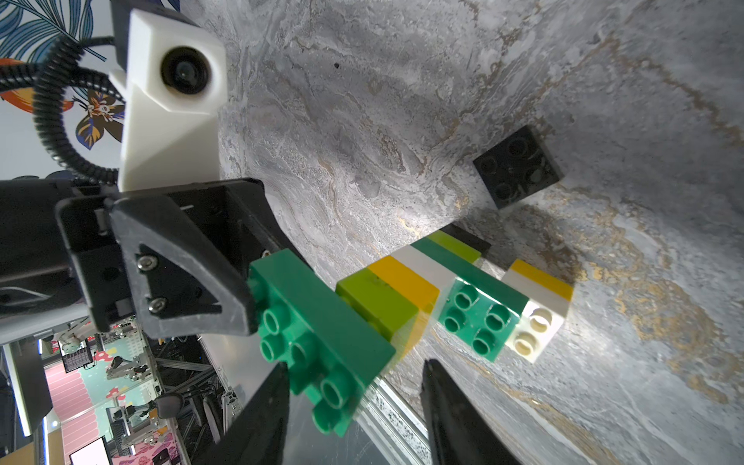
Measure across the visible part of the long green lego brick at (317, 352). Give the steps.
Actual span ≈ 5.4 cm
Edges: (250, 289), (363, 395)
Span in the image = √((363 - 250)² + (395 - 289)²) = 155 px
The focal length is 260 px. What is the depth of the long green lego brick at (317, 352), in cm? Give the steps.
Depth = focal length · actual span / span in the image = 260 · 5.4 / 155 = 9.1 cm
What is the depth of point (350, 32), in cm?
21.0
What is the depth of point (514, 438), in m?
0.189
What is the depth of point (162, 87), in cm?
11.1
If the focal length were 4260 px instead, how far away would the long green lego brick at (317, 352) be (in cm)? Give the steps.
Depth = focal length · actual span / span in the image = 4260 · 5.4 / 155 = 148.4 cm
